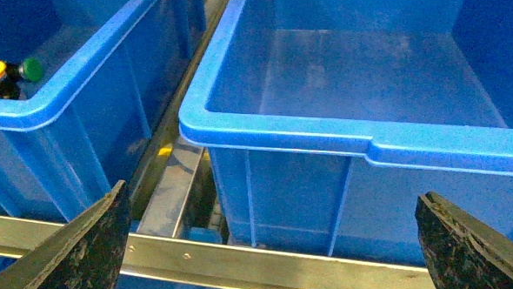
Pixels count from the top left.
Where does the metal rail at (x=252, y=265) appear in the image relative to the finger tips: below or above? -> below
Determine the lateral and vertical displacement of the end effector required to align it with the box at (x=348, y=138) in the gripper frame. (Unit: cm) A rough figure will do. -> 5 cm to the right, then 4 cm down
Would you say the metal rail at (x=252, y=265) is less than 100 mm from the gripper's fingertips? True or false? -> false
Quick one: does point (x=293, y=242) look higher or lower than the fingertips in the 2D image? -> lower
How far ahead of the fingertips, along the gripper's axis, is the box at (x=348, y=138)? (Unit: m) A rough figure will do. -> 0.09 m
